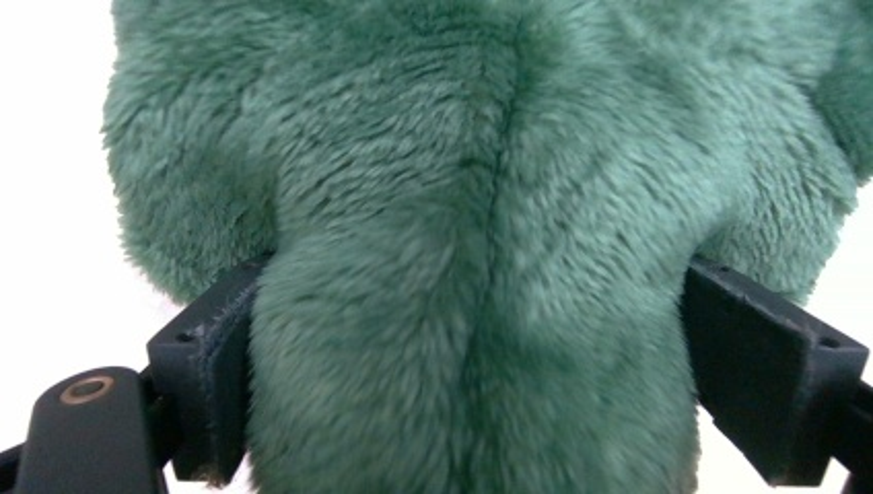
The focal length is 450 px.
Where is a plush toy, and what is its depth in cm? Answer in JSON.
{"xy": [484, 237], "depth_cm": 7.5}
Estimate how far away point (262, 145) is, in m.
0.08
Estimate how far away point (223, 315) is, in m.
0.07
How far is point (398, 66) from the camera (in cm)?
8.0
